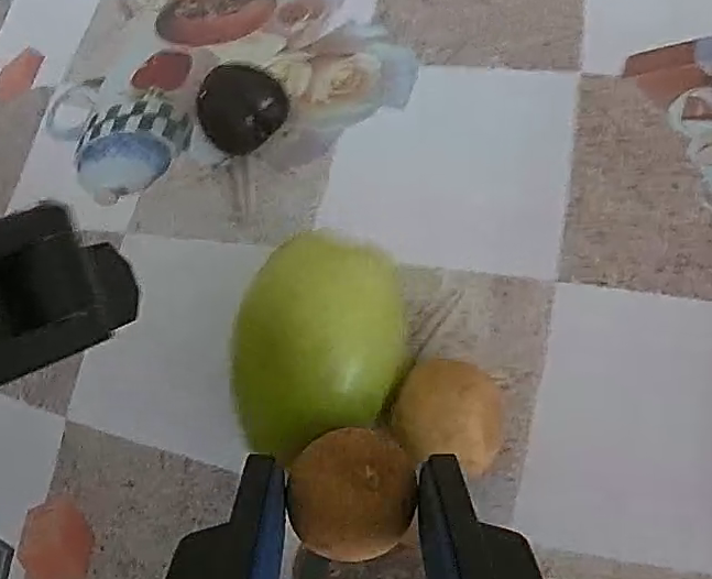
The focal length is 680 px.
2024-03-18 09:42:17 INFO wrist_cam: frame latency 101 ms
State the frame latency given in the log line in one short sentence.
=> The frame latency is 101 ms.
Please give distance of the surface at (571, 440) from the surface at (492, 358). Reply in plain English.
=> About 2.7 centimeters apart.
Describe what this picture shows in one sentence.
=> A gripper holds a round brown object above a checkered, printed surface where a green fruit, a tan round object and a dark, shiny object are lying.
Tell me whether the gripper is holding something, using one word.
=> Yes
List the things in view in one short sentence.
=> There is a green fruit, a dark shiny round object, brown and tan round objects, black gripper jaws and a patterned checkered surface.
